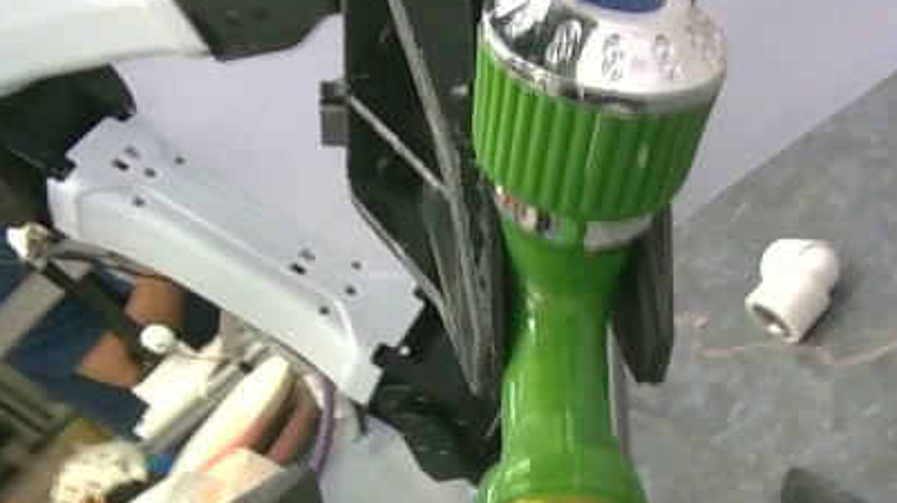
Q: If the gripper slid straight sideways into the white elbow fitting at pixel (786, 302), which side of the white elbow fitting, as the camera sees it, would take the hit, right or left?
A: left
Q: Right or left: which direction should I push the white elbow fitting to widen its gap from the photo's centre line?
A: right
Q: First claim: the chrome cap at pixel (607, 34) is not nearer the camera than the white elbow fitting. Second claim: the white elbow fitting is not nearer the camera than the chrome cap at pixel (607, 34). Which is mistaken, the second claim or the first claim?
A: the first claim
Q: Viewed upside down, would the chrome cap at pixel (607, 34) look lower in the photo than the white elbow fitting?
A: yes
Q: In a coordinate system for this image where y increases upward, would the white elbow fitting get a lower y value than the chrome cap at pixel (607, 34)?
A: yes
